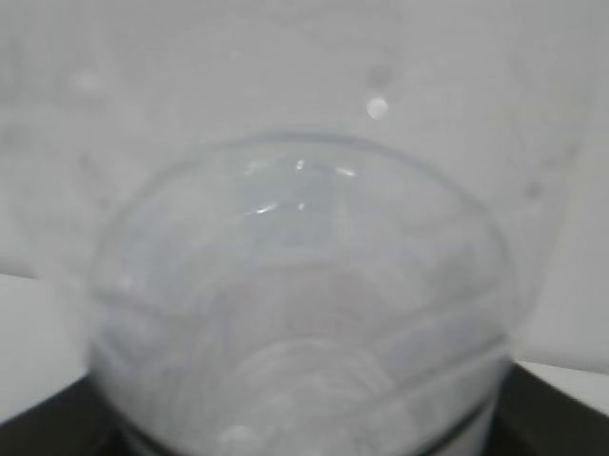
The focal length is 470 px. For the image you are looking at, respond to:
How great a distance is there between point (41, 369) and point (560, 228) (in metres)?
0.38

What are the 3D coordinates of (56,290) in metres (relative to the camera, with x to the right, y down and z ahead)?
(-0.219, 0.070, 0.412)

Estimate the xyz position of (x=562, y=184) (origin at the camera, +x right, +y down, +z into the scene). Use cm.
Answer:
(16.1, -1.6, 29.5)

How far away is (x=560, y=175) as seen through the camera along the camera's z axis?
0.959 feet

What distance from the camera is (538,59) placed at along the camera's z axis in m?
0.26

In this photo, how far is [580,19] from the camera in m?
0.24

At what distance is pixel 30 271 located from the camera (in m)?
0.43

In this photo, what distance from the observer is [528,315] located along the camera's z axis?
36.1 centimetres

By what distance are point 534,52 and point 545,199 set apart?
0.10 meters

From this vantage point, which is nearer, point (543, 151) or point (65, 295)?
point (543, 151)

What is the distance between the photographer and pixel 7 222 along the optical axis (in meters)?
0.41

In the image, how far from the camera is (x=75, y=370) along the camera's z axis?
0.34m

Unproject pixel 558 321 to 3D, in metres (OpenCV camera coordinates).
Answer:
(0.191, 0.084, 0.358)

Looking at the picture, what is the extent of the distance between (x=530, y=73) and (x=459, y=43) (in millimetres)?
44

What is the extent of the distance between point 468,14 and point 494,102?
5.4 centimetres

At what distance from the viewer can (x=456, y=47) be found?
0.27 meters

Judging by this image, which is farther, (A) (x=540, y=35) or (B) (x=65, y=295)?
(B) (x=65, y=295)

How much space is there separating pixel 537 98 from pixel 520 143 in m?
0.03

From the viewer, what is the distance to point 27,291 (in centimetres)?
41.0

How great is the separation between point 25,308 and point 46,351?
0.06 meters
